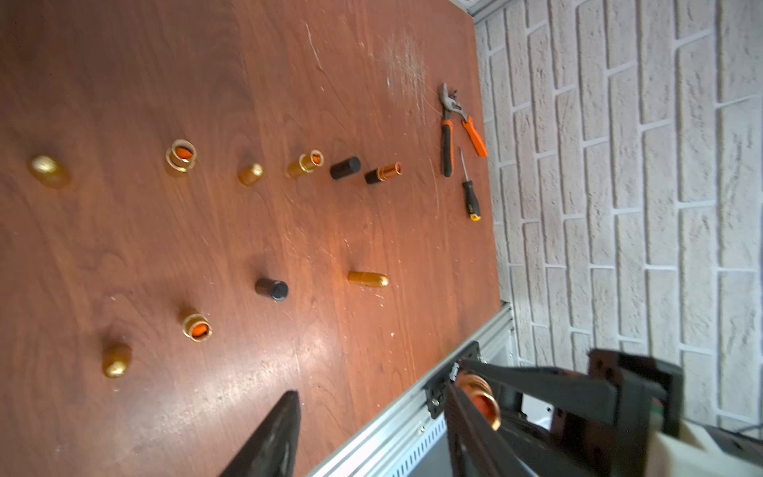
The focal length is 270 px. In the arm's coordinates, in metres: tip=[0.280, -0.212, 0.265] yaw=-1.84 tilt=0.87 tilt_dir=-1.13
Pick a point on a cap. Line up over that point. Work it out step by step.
Cap: at (345, 167)
Going straight down, the gripper lands at: (215, 307)
Error right in the image: about 0.141 m
Error up in the image: about 0.160 m
Image right, in the arm's axes = (cos(yaw), sin(yaw)) = (cos(-1.84), sin(-1.84)) = (-0.266, -0.964)
Image up, in the arm's axes = (-sin(yaw), cos(yaw)) = (0.964, -0.266)
Move = error right * image right + error up * image up = 0.141 * (-0.266, -0.964) + 0.160 * (0.964, -0.266) = (0.117, -0.178) m
Goal = tip + move = (0.280, -0.212) + (0.117, -0.178) = (0.397, -0.390) m
Length of the move = sqrt(0.117^2 + (-0.178)^2) = 0.213 m
Lined up to begin with (within 0.02 m)? 0.213 >= 0.02, so no
